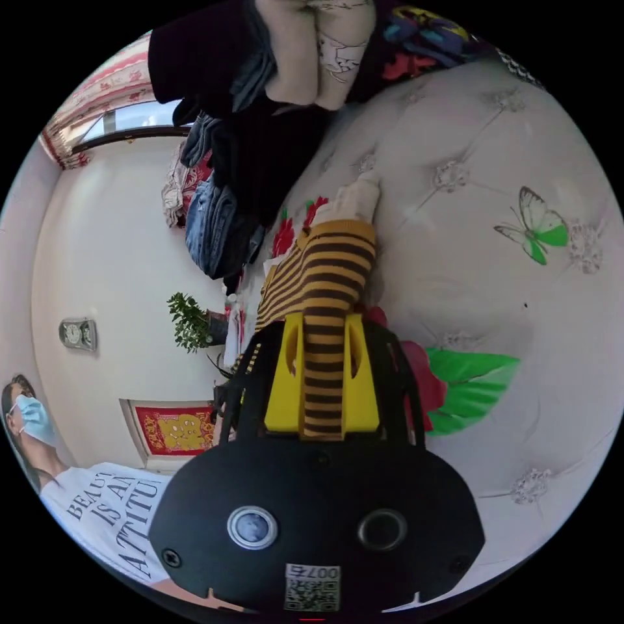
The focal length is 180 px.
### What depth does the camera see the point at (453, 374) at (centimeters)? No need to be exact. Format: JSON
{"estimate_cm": 10}

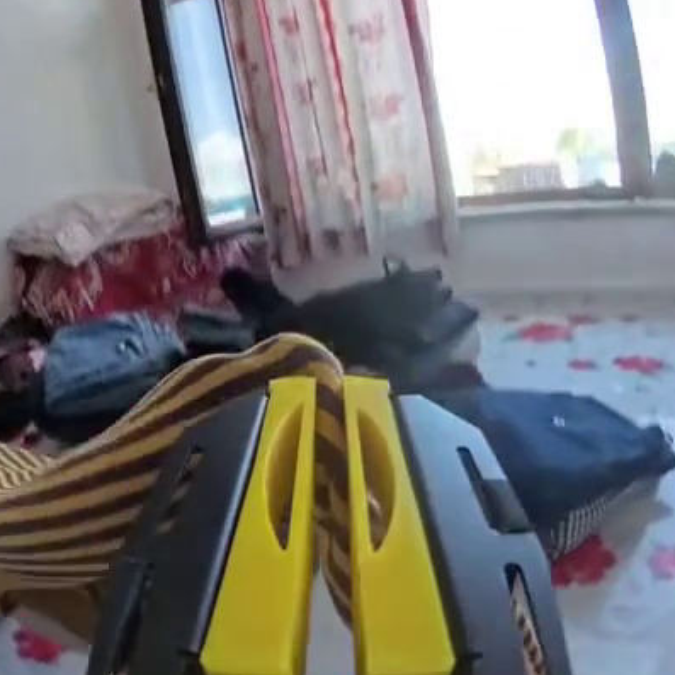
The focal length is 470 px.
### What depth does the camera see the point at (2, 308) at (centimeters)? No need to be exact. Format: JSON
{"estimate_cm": 177}

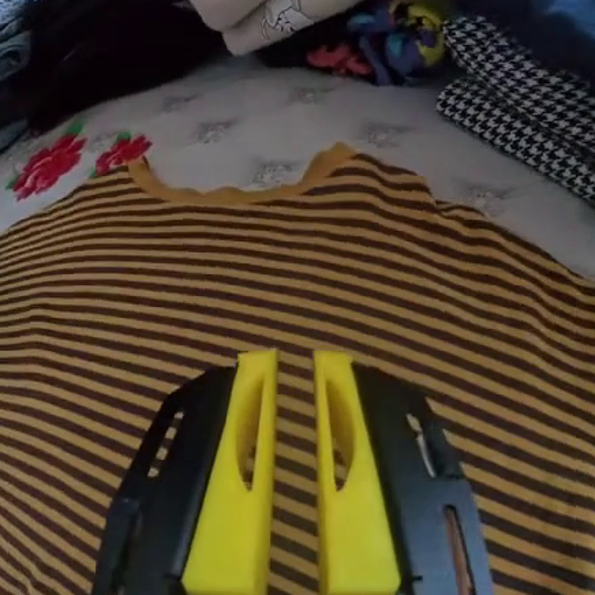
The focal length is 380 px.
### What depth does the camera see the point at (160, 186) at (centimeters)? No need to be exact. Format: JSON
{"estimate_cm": 40}

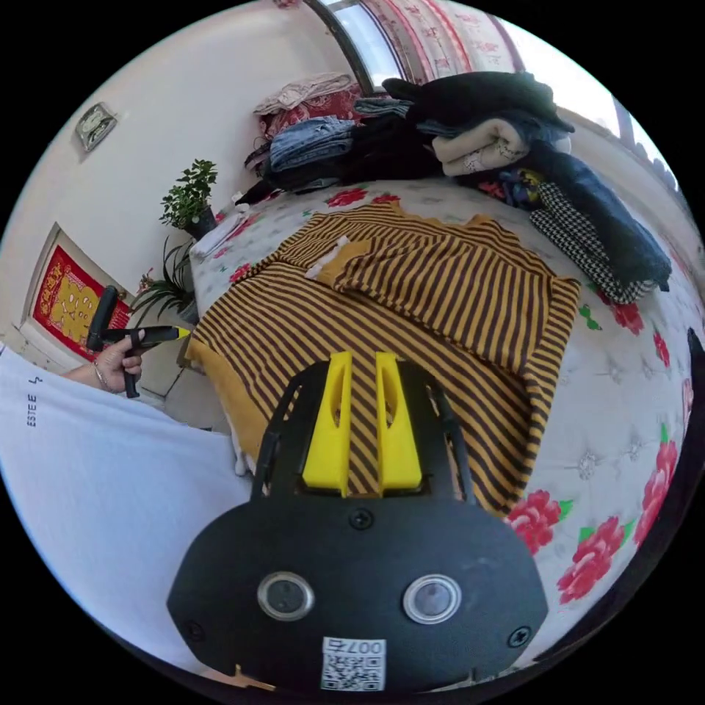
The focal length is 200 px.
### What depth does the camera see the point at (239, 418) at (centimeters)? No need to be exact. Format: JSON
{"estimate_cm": 29}

